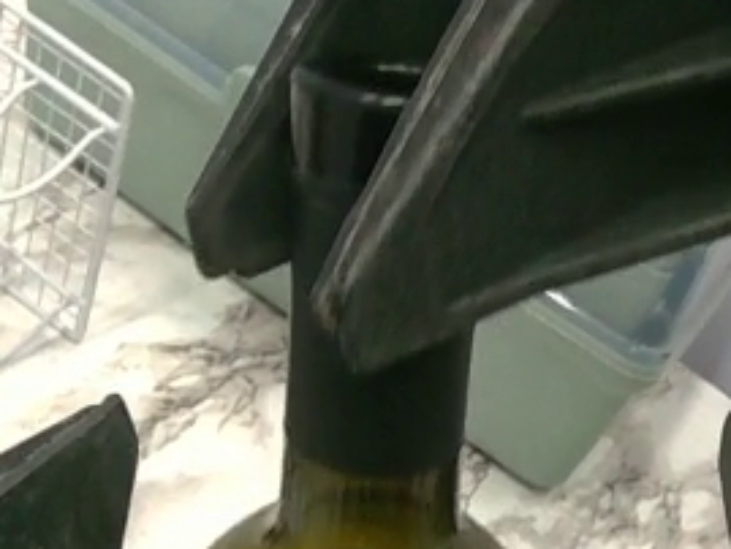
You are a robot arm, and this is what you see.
In camera coordinates, pixel (463, 69) has a depth of 5 inches.
Looking through the camera, pixel (74, 523) is about 5 inches away.
From the viewpoint of this photo, pixel (161, 254) is 25 inches away.
The distance from the camera to pixel (134, 254) comes out to 24 inches.
